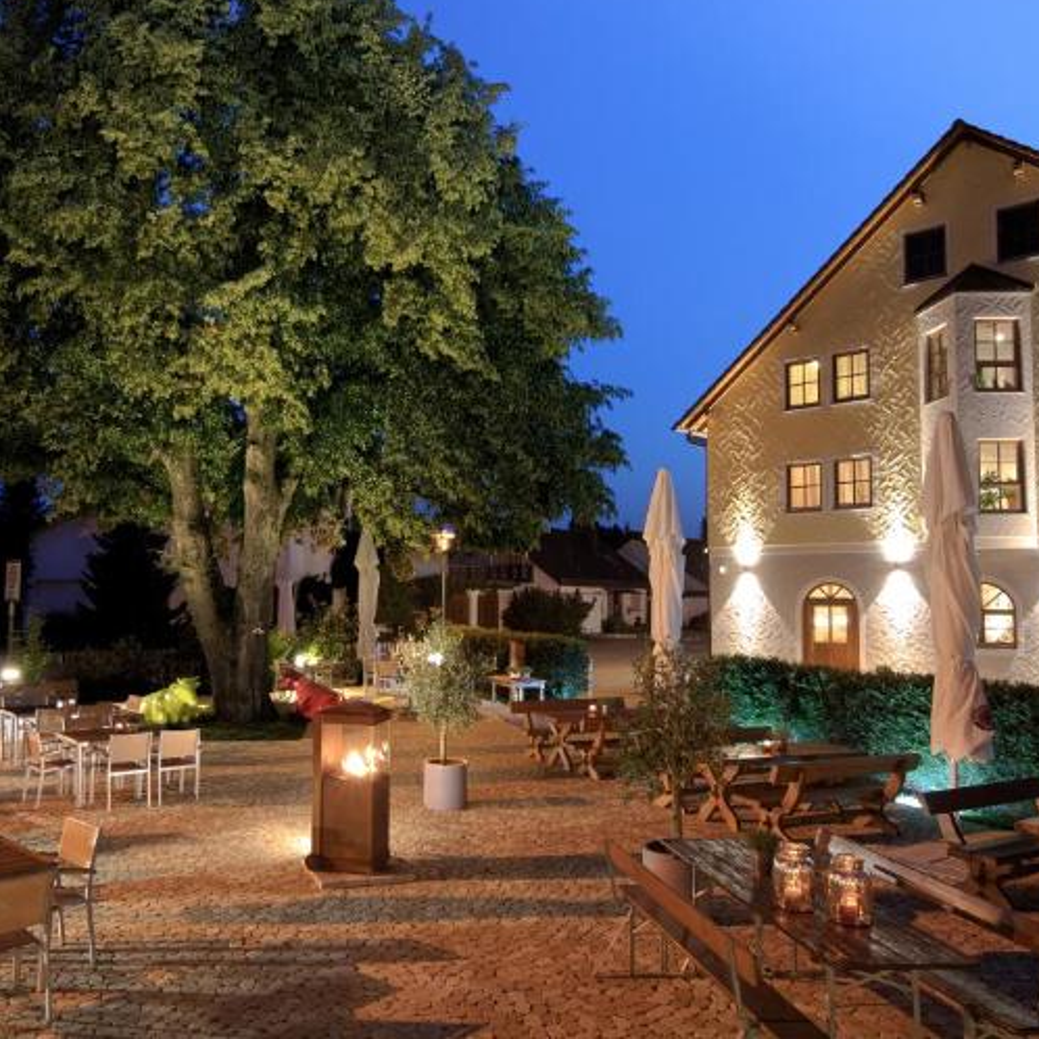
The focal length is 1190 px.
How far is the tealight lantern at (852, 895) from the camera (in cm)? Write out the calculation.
Edge pixels: (845, 853), (850, 928)
Actual size ≈ 40.1 cm
Size in pixels = √((850 − 845)² + (928 − 853)²) = 75 px
Depth = focal length × actual size ÷ size in pixels = 1190 × 40.1 ÷ 75 = 636.3 cm
